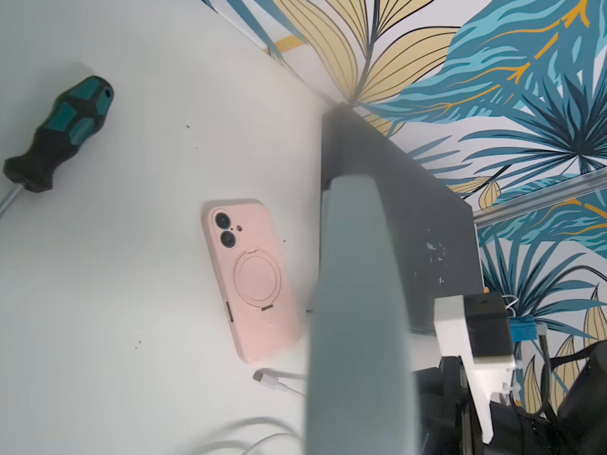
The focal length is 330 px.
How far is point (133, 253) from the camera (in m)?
0.271
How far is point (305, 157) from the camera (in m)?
0.456
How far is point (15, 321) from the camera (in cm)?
21.1
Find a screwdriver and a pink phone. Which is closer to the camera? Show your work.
Screwdriver: at (75, 120), depth ≈ 23.9 cm
Pink phone: at (261, 309), depth ≈ 33.8 cm
Depths: 23.9 < 33.8
Answer: screwdriver
